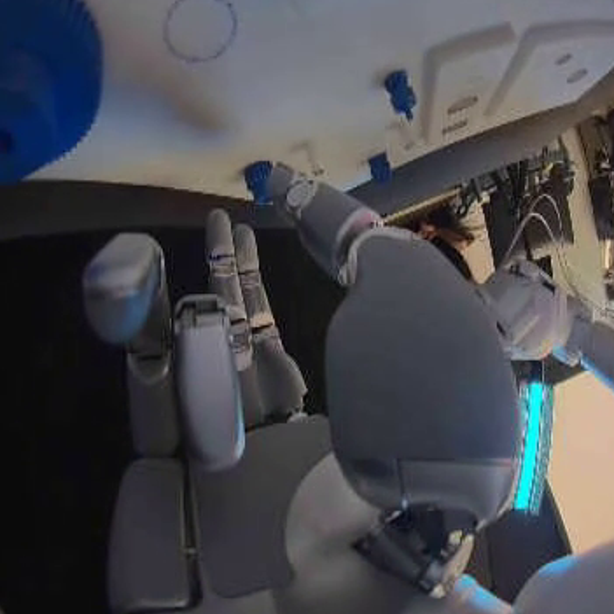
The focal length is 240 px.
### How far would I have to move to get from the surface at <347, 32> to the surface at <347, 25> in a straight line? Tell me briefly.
Looks like 0.003 m.

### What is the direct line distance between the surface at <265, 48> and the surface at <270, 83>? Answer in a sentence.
My estimate is 0.018 m.

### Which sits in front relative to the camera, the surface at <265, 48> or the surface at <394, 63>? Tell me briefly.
The surface at <265, 48>, by the look of it.

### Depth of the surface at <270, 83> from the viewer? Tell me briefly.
0.083 m from the camera.

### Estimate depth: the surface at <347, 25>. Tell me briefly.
About 0.063 m.

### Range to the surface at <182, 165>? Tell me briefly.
Depth: 0.115 m.

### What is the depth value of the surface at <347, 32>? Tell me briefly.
About 0.066 m.

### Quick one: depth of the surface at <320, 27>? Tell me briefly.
Approximately 0.062 m.

